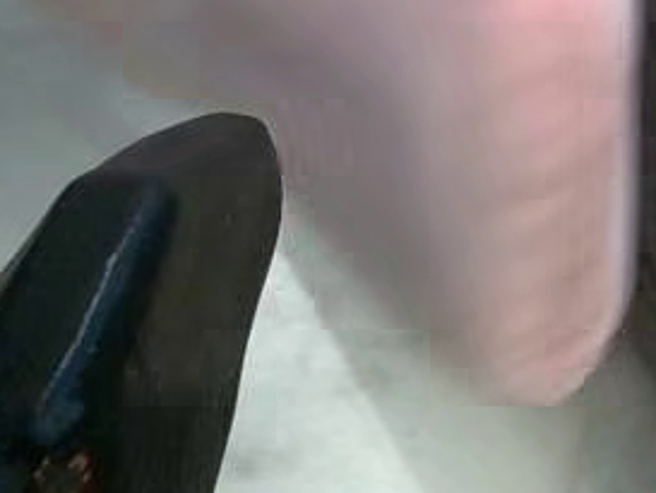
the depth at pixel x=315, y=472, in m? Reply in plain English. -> In camera coordinates, pixel x=315, y=472 has a depth of 0.709m.
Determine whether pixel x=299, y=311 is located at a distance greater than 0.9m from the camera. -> No.
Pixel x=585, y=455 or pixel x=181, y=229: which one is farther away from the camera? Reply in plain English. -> Of pixel x=585, y=455 and pixel x=181, y=229, the camera is farther from pixel x=585, y=455.
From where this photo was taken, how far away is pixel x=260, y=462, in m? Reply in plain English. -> From the look of it, pixel x=260, y=462 is 0.702m from the camera.
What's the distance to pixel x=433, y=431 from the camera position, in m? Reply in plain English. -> The camera sees pixel x=433, y=431 at a depth of 0.735m.
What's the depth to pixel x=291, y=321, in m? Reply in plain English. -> From the viewpoint of this photo, pixel x=291, y=321 is 0.718m away.
